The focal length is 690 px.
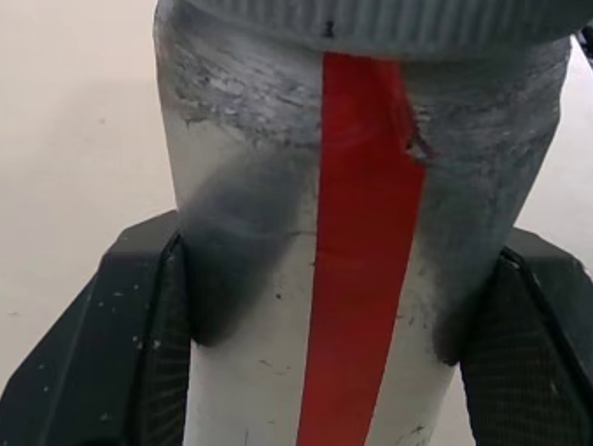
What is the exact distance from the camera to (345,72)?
0.060 metres

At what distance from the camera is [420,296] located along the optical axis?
76 millimetres

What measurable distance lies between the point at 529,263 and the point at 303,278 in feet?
0.087

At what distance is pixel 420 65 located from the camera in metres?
0.060

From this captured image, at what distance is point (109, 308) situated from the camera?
7.2 cm

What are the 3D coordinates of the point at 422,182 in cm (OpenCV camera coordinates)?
(1.2, -0.4, 6.6)

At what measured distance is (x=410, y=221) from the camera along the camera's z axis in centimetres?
6.8

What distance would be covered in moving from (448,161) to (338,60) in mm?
15

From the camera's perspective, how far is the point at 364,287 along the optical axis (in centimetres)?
7.4

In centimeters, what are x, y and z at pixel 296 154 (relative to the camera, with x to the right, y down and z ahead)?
(0.0, -0.7, 6.5)

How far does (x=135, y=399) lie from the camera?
63 mm

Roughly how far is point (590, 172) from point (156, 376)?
365 millimetres

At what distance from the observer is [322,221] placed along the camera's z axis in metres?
0.069

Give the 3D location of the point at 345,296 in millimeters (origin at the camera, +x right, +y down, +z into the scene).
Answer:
(5, 8, 74)

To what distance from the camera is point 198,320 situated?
9.0cm
